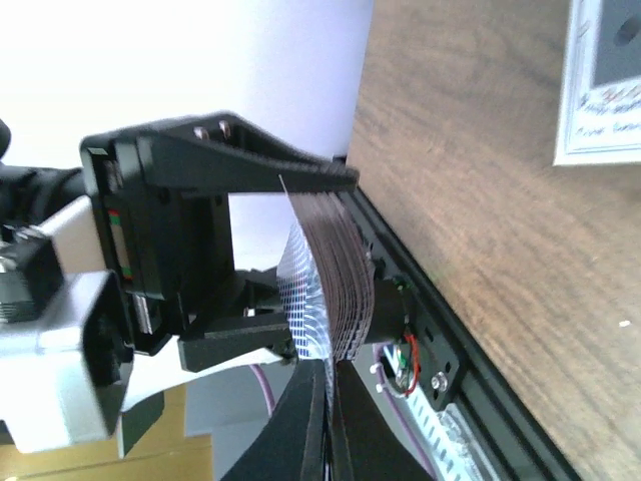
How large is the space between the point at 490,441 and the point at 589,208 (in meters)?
0.184

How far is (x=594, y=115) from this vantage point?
18.3 centimetres

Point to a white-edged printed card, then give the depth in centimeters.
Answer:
[601, 81], 18.0 centimeters

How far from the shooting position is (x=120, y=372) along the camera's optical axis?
134 millimetres

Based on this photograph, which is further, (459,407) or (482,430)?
(459,407)

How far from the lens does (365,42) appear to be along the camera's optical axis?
0.540m

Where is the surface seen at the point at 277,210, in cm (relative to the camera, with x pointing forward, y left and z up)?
(65.9, 6.8, 5.0)

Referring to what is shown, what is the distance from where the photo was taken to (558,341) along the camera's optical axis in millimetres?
229

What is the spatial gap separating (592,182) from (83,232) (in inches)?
9.58

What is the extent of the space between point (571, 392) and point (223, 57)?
1.669 feet

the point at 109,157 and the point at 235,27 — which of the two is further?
the point at 235,27

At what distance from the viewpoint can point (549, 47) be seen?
0.229m

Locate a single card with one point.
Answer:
(305, 282)

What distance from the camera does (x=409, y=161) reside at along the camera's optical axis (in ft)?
1.291

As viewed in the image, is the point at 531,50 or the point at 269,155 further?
the point at 531,50

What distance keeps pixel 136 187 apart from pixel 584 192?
0.729ft

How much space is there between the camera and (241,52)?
50.8 cm

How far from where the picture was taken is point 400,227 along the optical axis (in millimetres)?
414

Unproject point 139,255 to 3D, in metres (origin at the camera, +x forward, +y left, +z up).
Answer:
(0.156, 0.071, -0.006)
